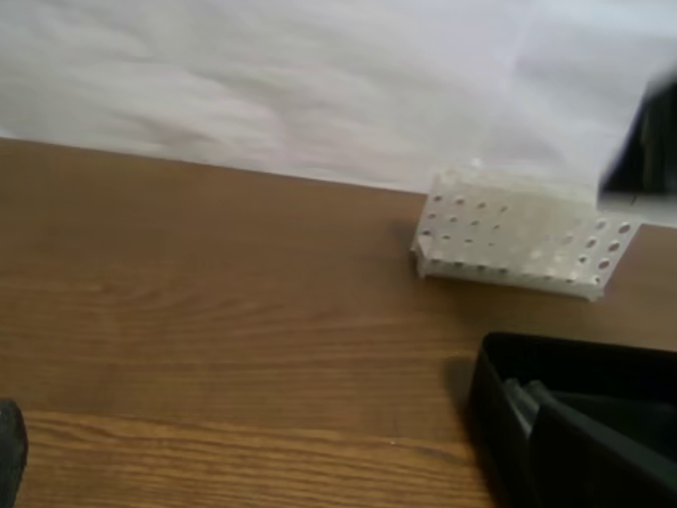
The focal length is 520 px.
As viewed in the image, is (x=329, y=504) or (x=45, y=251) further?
(x=45, y=251)

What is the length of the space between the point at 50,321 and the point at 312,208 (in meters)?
0.30

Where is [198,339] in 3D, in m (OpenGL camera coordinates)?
(-0.099, -0.060, -0.357)

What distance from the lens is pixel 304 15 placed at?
0.54 meters

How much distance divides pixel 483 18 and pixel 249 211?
323mm

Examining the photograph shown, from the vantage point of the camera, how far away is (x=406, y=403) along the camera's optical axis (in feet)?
1.16

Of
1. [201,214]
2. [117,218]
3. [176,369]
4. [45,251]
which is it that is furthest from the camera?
[201,214]

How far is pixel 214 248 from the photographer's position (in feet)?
1.51

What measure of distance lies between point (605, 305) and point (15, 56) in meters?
0.66

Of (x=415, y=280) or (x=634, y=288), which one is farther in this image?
(x=634, y=288)

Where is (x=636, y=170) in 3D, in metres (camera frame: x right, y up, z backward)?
(0.155, 0.044, -0.290)

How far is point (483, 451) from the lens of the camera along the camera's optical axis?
33.5 cm

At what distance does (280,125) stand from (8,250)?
32.3 centimetres

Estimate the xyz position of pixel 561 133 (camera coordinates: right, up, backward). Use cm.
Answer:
(26.3, 14.5, -64.9)

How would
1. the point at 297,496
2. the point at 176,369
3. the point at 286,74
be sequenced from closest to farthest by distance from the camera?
the point at 297,496 < the point at 176,369 < the point at 286,74

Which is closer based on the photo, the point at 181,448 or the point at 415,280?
the point at 181,448

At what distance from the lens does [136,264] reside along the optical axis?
413mm

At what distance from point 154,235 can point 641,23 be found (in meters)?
0.56

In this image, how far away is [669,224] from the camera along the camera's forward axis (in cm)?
74.5

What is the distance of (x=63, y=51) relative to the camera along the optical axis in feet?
1.72

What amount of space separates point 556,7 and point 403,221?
0.28 meters

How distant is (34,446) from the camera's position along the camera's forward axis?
25.9 cm

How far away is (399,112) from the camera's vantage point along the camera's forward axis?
2.000 ft
